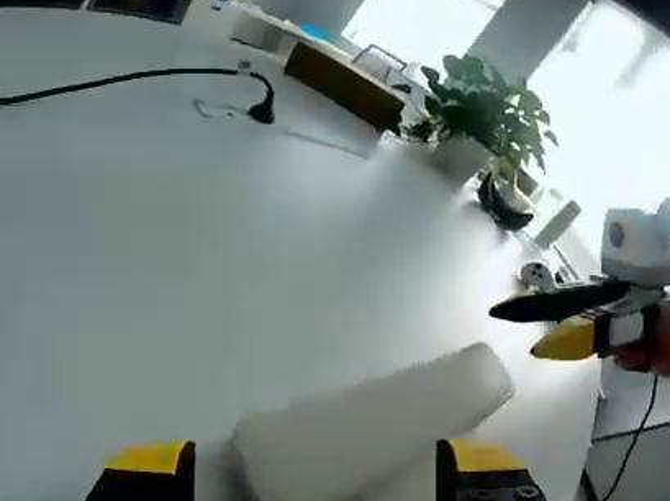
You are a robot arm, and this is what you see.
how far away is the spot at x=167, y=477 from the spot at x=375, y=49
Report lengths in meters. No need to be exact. 3.45m
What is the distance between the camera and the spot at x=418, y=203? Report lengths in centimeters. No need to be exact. 55cm
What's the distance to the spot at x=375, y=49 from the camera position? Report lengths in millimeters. 2873mm
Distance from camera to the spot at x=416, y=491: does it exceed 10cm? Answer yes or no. Yes
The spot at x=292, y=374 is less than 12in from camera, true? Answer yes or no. Yes
